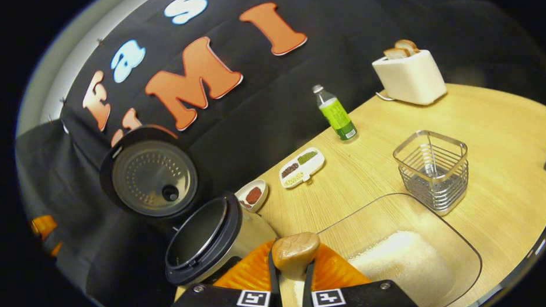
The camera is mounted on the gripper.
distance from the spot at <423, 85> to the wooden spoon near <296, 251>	51.0 cm
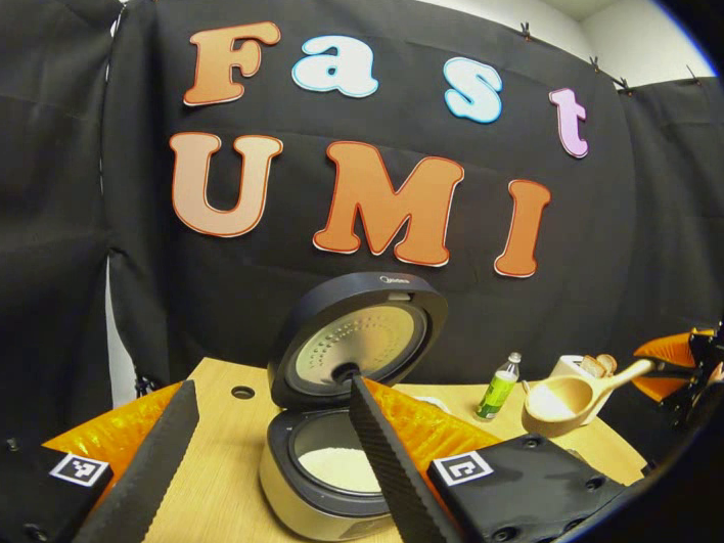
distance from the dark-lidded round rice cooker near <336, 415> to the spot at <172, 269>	77.3 cm
